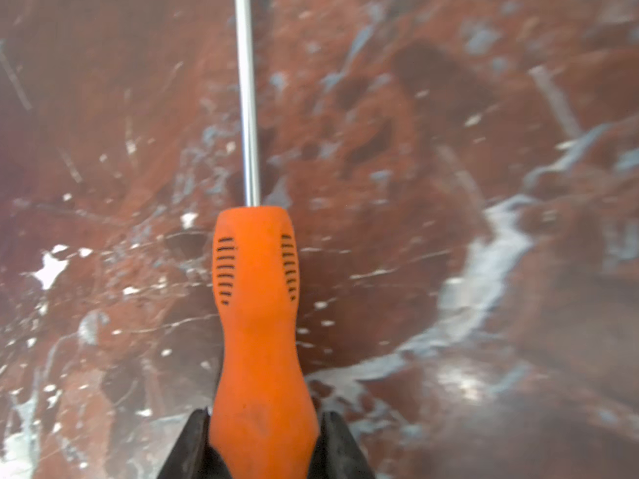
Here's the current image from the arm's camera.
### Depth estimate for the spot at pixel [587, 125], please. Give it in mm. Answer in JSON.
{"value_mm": 97}

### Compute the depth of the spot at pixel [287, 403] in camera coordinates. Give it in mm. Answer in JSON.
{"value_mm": 75}

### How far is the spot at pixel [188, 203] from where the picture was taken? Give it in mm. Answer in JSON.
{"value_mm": 96}

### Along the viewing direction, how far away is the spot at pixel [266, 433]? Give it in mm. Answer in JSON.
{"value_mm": 71}

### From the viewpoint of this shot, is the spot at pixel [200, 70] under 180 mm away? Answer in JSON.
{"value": true}

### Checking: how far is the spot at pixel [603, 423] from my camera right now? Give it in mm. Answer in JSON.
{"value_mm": 102}

